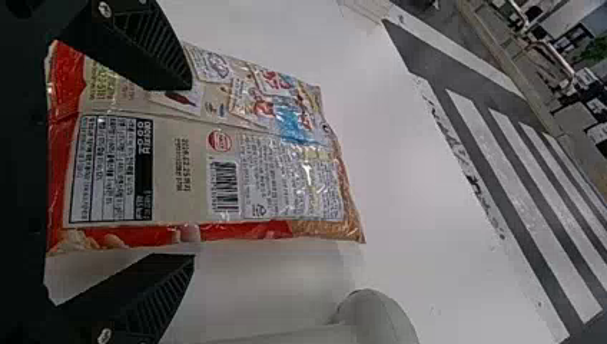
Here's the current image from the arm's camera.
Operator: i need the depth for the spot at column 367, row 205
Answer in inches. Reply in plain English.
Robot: The z-distance from the camera to the spot at column 367, row 205 is 12.8 in.
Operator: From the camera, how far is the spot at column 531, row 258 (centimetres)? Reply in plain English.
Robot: The spot at column 531, row 258 has a depth from the camera of 227.1 cm.
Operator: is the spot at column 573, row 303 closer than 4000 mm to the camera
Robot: Yes
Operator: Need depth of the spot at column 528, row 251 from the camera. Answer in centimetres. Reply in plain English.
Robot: The distance between the lens and the spot at column 528, row 251 is 231.9 cm.
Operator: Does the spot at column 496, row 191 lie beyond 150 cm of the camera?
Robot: Yes
